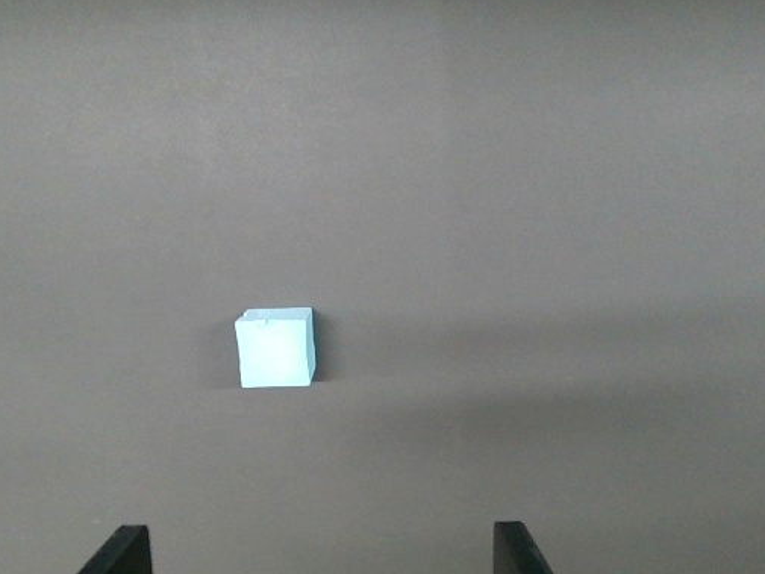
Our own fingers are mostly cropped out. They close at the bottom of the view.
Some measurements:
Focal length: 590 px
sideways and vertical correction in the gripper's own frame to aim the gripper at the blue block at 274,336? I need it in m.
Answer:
left: 0.065 metres and up: 0.035 metres
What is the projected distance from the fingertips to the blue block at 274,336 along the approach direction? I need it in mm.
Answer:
341 millimetres
